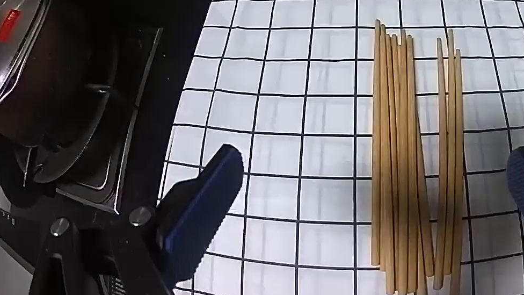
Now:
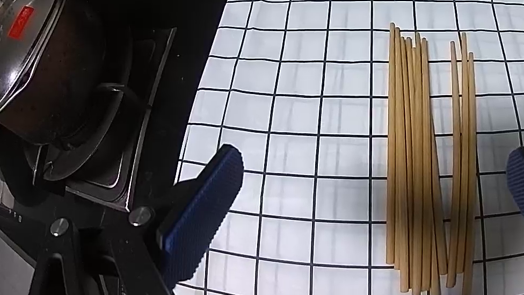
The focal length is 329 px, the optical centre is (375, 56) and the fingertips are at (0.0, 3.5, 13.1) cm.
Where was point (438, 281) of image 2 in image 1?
[425, 283]
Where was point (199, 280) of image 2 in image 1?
[186, 281]
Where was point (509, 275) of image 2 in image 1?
[499, 276]
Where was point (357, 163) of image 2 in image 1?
[342, 163]
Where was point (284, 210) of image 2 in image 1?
[269, 211]
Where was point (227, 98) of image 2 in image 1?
[211, 97]
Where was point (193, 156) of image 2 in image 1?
[178, 156]
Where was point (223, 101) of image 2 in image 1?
[207, 101]
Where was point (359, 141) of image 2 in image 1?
[343, 141]
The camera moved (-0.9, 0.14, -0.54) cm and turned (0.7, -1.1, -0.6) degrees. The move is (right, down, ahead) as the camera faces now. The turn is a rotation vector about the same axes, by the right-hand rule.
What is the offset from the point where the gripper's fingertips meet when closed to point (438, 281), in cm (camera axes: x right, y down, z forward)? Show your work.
Match in image 1: (425, 283)
Lens distortion: too large to triangulate
Estimated depth ≈ 21.4 cm
Right of the camera ≈ 5.1 cm
Down from the camera ≈ 18.0 cm
From the fingertips = (right, down, depth) - fingertips = (5.1, 18.0, 21.4) - (0.0, 3.5, 13.1) = (5.1, 14.5, 8.3) cm
Would closing now pinch that exact spot? no
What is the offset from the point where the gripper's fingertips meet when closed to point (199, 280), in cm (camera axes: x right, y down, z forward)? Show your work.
Match in image 1: (186, 281)
Lens distortion: too large to triangulate
Estimated depth ≈ 20.6 cm
Right of the camera ≈ -15.3 cm
Down from the camera ≈ 19.5 cm
From the fingertips = (right, down, depth) - fingertips = (-15.3, 19.5, 20.6) - (0.0, 3.5, 13.1) = (-15.3, 16.0, 7.5) cm
Would closing now pinch that exact spot? no
